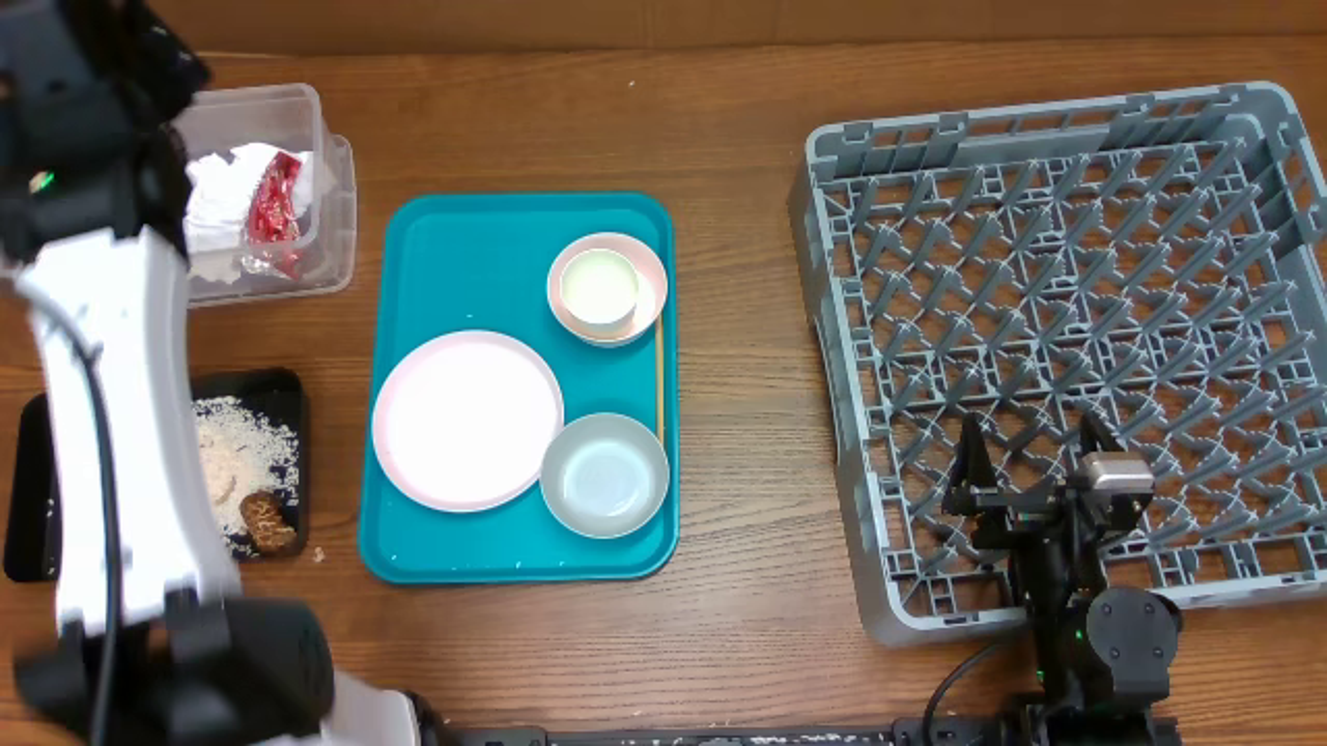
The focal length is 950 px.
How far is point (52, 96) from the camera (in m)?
0.488
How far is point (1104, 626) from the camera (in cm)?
58.9
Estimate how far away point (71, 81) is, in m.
0.486
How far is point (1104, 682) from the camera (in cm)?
59.4
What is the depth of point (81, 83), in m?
0.488
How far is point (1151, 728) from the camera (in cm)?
63.5
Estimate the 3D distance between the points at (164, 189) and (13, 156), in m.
0.205
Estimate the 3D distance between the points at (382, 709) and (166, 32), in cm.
47.6
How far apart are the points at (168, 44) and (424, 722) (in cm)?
50.7
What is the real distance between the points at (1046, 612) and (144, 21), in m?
0.735
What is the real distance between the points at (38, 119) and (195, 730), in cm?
32.3
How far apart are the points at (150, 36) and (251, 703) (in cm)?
43.9
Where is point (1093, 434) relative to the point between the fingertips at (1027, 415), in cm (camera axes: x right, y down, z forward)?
5.2, 1.5, -0.3
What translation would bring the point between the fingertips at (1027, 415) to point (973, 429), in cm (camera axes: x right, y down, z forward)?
-4.9, 1.0, -1.9
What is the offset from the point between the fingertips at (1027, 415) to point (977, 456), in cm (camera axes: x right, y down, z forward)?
-5.2, 2.9, -3.9
